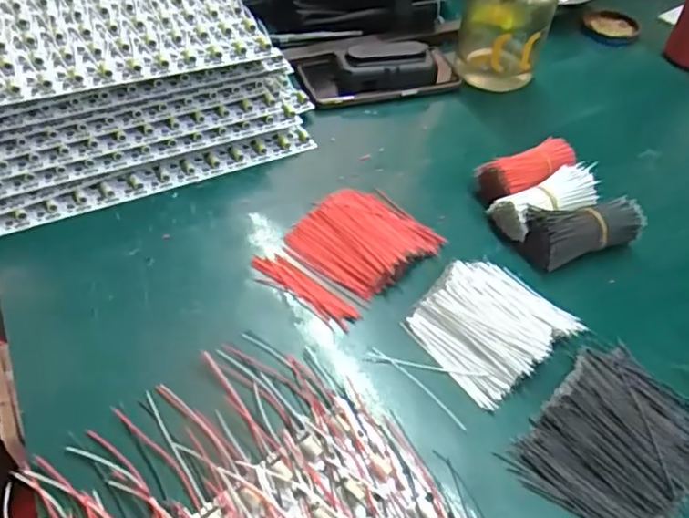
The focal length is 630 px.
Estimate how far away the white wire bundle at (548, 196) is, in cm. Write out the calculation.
Opposite edges: (487, 217), (596, 162)
Real span ≈ 10.1 cm
Span in pixels = √((596 − 487)² + (217 − 162)²) = 122 px
Depth = focal length × real span ÷ span in pixels = 630 × 10.1 ÷ 122 = 52.2 cm
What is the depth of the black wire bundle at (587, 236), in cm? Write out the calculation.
Opposite edges: (514, 248), (638, 204)
Real span ≈ 10.7 cm
Span in pixels = √((638 − 514)² + (248 − 204)²) = 132 px
Depth = focal length × real span ÷ span in pixels = 630 × 10.7 ÷ 132 = 51.1 cm
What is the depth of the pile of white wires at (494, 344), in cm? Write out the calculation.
Opposite edges: (442, 272), (534, 368)
Real span ≈ 9.5 cm
Span in pixels = √((534 − 442)² + (368 − 272)²) = 133 px
Depth = focal length × real span ÷ span in pixels = 630 × 9.5 ÷ 133 = 45.0 cm
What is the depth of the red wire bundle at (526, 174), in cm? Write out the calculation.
Opposite edges: (476, 187), (573, 149)
Real span ≈ 9.2 cm
Span in pixels = √((573 − 476)² + (187 − 149)²) = 104 px
Depth = focal length × real span ÷ span in pixels = 630 × 9.2 ÷ 104 = 55.7 cm
